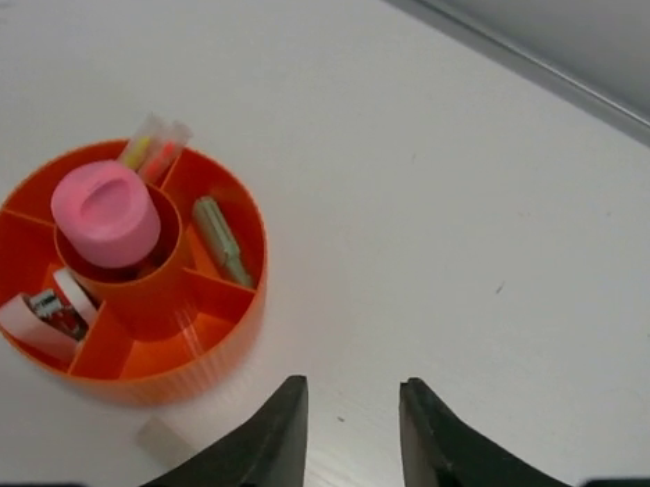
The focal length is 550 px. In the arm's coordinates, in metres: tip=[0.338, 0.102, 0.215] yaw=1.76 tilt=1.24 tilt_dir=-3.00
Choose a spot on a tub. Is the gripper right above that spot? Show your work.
Tub: at (193, 369)
Where the gripper would land: (307, 470)
Gap right in the image ≈ -0.065 m
Gap up in the image ≈ 0.043 m
Image right, in the arm's axes = (cos(yaw), sin(yaw)) = (cos(1.76), sin(1.76)) = (-0.188, 0.982)
Image up, in the arm's axes = (-sin(yaw), cos(yaw)) = (-0.982, -0.188)
Move = gap right × image right + gap up × image up = -0.065 × (-0.188, 0.982) + 0.043 × (-0.982, -0.188) = (-0.030, -0.072) m
New position = tip + move = (0.338, 0.102) + (-0.030, -0.072) = (0.308, 0.030) m
Length of the move = √((-0.030)² + (-0.072)²) = 0.078 m
Lined up (within 0.02 m)? 0.078 ≥ 0.02, so no
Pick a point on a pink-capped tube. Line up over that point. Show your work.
Pink-capped tube: at (107, 214)
Where the gripper would land: (307, 470)
Gap right in the image ≈ -0.099 m
Gap up in the image ≈ 0.094 m
Image right, in the arm's axes = (cos(yaw), sin(yaw)) = (cos(1.76), sin(1.76)) = (-0.188, 0.982)
Image up, in the arm's axes = (-sin(yaw), cos(yaw)) = (-0.982, -0.188)
Move = gap right × image right + gap up × image up = -0.099 × (-0.188, 0.982) + 0.094 × (-0.982, -0.188) = (-0.074, -0.115) m
New position = tip + move = (0.338, 0.102) + (-0.074, -0.115) = (0.264, -0.013) m
Length of the move = √((-0.074)² + (-0.115)²) = 0.137 m
Lined up already (within 0.02 m)? 0.137 ≥ 0.02, so no
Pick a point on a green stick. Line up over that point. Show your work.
Green stick: at (222, 240)
Where the gripper would land: (307, 470)
Gap right in the image ≈ -0.060 m
Gap up in the image ≈ 0.137 m
Image right, in the arm's axes = (cos(yaw), sin(yaw)) = (cos(1.76), sin(1.76)) = (-0.188, 0.982)
Image up, in the arm's axes = (-sin(yaw), cos(yaw)) = (-0.982, -0.188)
Move = gap right × image right + gap up × image up = -0.060 × (-0.188, 0.982) + 0.137 × (-0.982, -0.188) = (-0.123, -0.085) m
New position = tip + move = (0.338, 0.102) + (-0.123, -0.085) = (0.215, 0.017) m
Length of the move = √((-0.123)² + (-0.085)²) = 0.150 m
Lined up already (within 0.02 m)? 0.150 ≥ 0.02, so no
